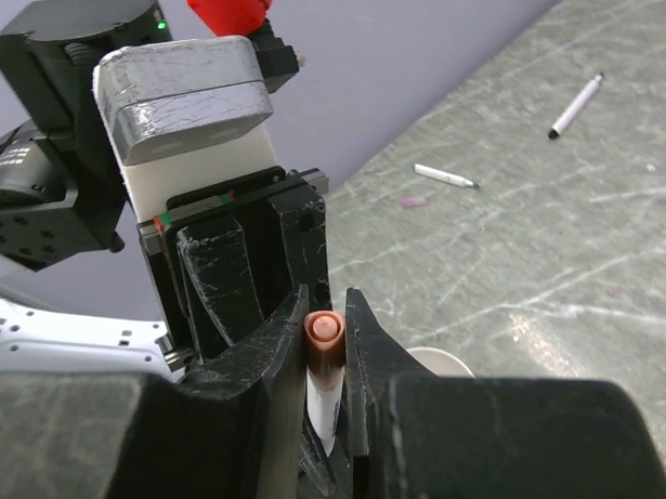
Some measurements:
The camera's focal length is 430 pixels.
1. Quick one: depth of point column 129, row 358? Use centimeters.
39.0 cm or so.
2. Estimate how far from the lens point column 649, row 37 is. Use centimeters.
Looks like 52.6 cm.
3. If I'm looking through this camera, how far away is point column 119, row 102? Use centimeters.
It's roughly 10.8 cm from the lens.
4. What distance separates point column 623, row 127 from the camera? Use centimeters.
About 47.6 cm.
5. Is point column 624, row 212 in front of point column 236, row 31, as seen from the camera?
No.
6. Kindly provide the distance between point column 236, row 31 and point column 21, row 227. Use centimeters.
It's about 17.6 cm.
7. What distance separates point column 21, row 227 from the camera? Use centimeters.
It's roughly 22.9 cm from the lens.
